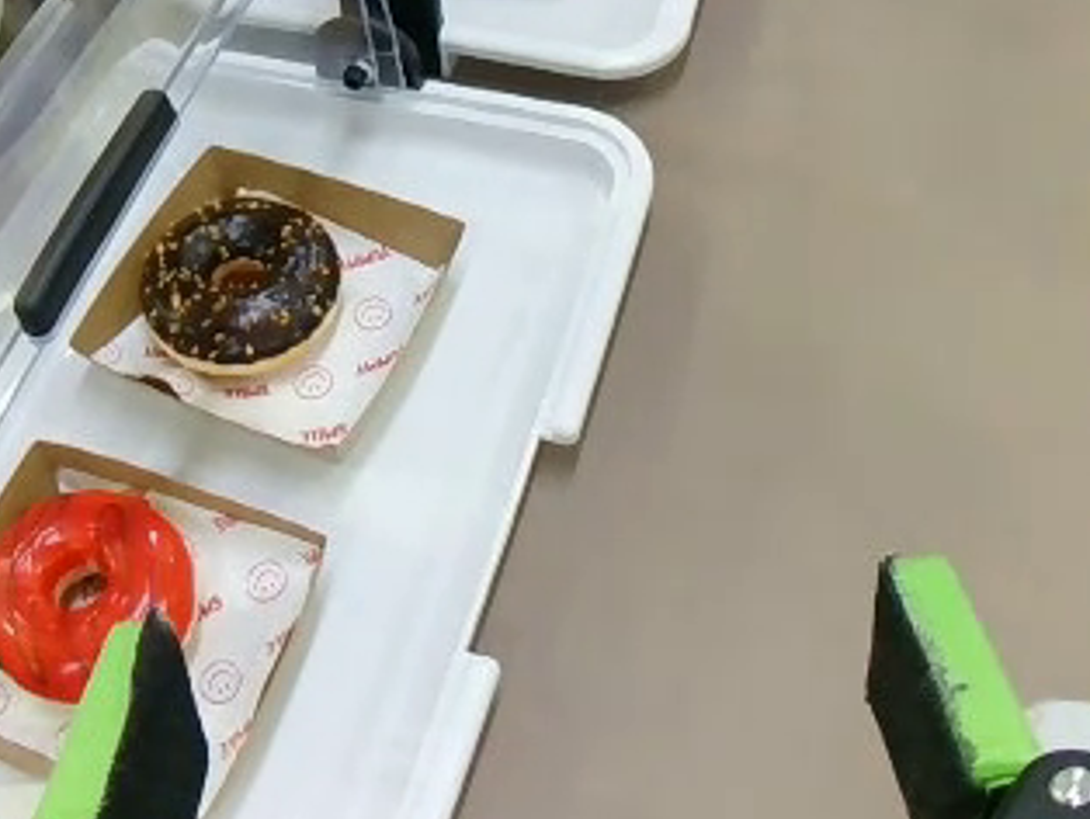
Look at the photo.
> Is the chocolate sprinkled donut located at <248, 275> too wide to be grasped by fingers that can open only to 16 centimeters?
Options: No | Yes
No
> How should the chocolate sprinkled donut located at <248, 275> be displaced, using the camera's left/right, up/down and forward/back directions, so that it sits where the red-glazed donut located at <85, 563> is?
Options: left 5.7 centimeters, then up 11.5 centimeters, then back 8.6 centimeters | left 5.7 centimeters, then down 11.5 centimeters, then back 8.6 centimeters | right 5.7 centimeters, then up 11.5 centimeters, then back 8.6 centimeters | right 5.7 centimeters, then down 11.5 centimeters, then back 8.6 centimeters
left 5.7 centimeters, then down 11.5 centimeters, then back 8.6 centimeters
